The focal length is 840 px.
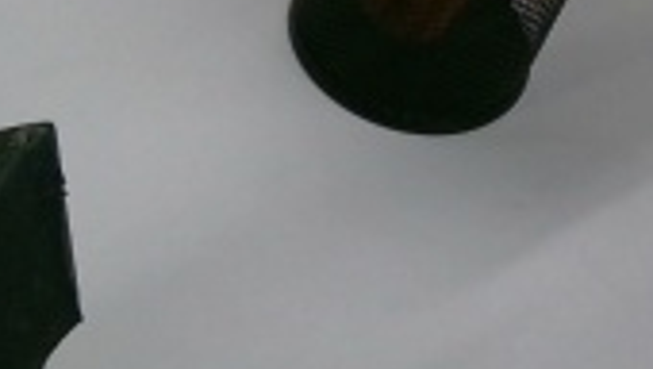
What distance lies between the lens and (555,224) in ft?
0.812

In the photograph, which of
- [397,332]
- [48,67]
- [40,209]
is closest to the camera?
[40,209]

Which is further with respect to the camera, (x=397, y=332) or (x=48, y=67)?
(x=48, y=67)

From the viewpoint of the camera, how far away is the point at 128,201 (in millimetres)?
229

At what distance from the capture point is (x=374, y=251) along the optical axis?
0.232m

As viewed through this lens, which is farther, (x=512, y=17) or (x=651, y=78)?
(x=651, y=78)

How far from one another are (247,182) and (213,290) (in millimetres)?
35

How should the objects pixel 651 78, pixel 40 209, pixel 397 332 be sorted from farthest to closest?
pixel 651 78
pixel 397 332
pixel 40 209

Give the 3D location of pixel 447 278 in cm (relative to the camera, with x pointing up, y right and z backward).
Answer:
(-2.6, 3.4, -23.1)

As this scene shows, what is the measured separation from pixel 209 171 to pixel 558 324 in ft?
0.350

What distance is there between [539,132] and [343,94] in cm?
6.6

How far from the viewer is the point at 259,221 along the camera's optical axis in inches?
9.15

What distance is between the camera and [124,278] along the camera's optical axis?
0.711 feet

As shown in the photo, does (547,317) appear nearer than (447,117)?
Yes

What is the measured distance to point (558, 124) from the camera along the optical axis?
0.272 metres

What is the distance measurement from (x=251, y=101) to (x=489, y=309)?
94mm

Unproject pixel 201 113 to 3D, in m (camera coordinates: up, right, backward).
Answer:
(0.021, -0.036, -0.250)

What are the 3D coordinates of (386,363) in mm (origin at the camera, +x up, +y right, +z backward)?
(-45, 16, -214)

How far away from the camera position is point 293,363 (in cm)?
21.1

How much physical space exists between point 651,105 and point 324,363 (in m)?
0.154

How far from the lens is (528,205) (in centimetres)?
25.0

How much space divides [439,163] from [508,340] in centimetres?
5.9

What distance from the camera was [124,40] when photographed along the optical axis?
0.857 ft
